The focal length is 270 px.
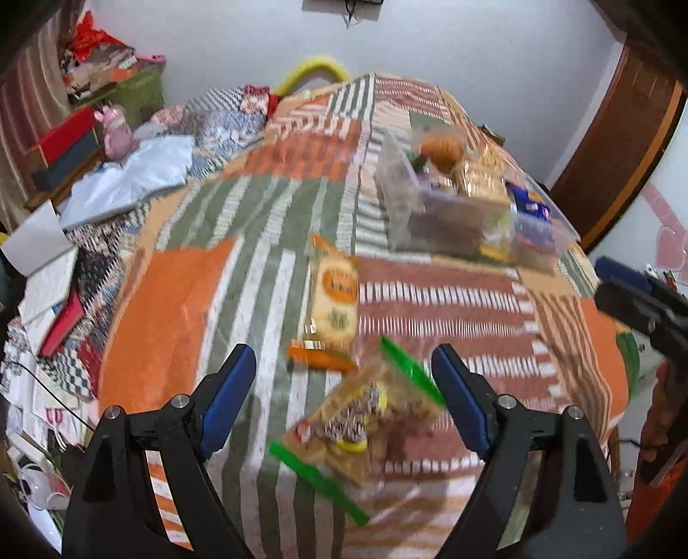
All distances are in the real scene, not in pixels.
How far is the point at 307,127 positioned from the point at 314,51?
117.5 centimetres

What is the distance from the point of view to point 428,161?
0.269 metres

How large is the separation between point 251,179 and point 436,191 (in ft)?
0.711

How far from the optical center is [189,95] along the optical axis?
114.6 cm

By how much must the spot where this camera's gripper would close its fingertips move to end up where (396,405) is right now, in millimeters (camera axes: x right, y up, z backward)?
(29, -36, -1)

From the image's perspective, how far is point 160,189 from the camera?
0.441 m

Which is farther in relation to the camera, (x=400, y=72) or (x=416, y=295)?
(x=400, y=72)

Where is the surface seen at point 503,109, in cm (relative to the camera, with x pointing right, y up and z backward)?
(112.2, 118.5, -133.1)

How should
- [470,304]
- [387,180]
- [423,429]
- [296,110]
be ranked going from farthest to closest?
[296,110] > [387,180] > [470,304] > [423,429]

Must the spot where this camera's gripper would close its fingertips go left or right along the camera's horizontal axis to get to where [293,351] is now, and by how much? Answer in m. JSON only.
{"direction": "left", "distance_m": 0.032}

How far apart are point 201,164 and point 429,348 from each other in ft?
2.184

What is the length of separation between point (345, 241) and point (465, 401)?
0.204m

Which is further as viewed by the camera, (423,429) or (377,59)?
(377,59)

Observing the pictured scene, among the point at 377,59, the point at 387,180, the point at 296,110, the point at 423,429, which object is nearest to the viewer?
the point at 423,429

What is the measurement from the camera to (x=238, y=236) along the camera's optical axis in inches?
8.75

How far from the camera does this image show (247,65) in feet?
3.552

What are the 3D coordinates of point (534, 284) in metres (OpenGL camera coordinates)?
(0.232, -0.008, -0.263)

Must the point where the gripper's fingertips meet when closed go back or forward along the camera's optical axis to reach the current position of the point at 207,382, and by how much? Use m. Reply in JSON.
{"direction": "back", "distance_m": 0.053}

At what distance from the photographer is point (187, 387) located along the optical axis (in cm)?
14.6

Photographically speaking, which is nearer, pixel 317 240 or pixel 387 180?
pixel 317 240

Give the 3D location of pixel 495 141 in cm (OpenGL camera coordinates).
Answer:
(91.3, 82.4, -125.5)

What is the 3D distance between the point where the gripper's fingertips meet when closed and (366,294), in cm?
9.4

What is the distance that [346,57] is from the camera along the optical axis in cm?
111.7

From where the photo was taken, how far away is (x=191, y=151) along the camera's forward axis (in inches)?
23.26

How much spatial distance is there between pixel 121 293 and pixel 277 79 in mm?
1549

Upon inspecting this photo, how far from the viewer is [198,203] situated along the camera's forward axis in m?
0.270

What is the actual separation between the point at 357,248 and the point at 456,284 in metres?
0.102
